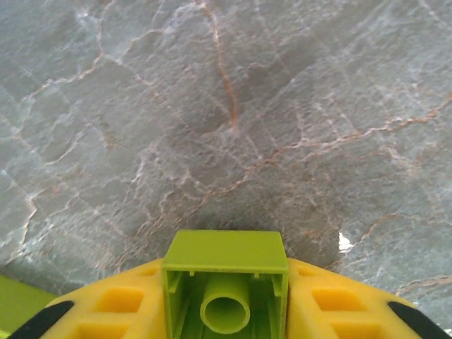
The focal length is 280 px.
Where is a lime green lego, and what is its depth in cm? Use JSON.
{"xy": [239, 282], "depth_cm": 7.9}
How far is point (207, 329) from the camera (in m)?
0.088
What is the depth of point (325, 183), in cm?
8.3
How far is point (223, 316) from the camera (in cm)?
8.2
